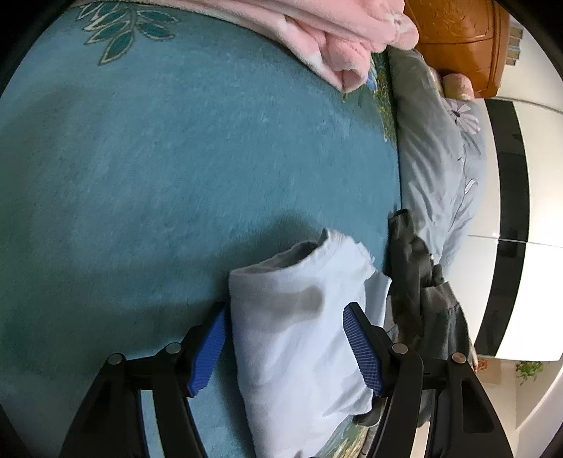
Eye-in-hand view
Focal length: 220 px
[request] How far away from the viewer does the folded white garment seen at (299, 335) sit?
[reply] 11.9cm
[request] How much distance separates the camera from pixel (309, 390)?
[reply] 13.7cm
[request] What's the length of the vector from pixel (247, 316) to pixel (466, 196)?
[reply] 92.0cm
[request] Could you estimate how far pixel (436, 323) is from the camera?
[reply] 28.2cm
[request] What's the depth to pixel (466, 196)?
[reply] 61.6cm
[request] Estimate depth: pixel (247, 316).
[reply] 10.3cm
